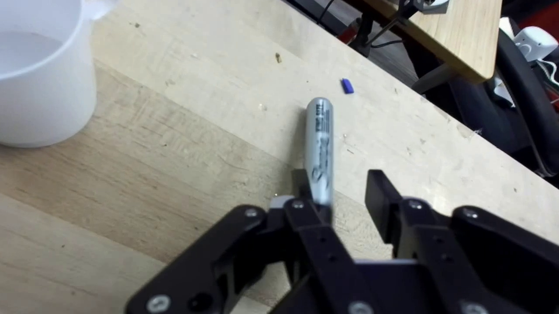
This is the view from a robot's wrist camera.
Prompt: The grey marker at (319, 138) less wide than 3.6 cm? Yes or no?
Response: yes

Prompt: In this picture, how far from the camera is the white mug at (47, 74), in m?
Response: 0.117 m

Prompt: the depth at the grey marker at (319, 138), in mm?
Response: 229 mm

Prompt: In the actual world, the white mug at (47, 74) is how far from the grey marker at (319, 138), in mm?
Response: 160 mm

